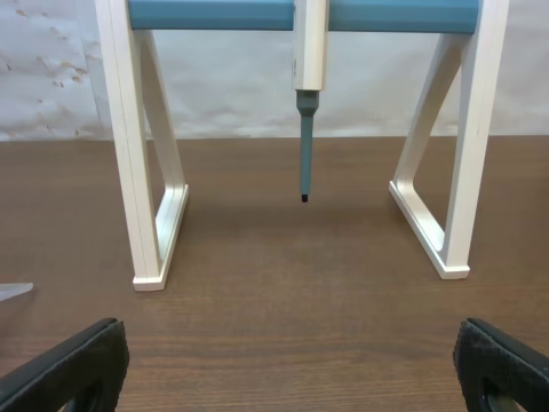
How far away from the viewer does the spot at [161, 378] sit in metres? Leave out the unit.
0.270
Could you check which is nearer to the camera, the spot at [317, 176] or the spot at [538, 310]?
spot at [538, 310]
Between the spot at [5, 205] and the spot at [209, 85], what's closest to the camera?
spot at [5, 205]
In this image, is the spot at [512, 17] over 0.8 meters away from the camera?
no
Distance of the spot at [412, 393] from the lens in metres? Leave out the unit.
0.257
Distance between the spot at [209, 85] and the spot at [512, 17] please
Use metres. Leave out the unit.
0.483
